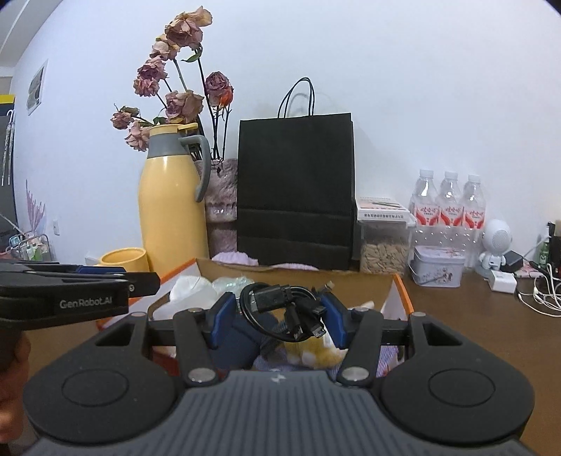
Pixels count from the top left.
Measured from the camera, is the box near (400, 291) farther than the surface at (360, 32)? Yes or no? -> No
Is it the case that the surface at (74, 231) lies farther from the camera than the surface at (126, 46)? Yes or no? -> Yes
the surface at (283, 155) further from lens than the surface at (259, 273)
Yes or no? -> Yes
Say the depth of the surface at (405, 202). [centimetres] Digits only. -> 56.1
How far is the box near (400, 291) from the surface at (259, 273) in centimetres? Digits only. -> 21.2
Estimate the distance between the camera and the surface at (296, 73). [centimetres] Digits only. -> 56.4
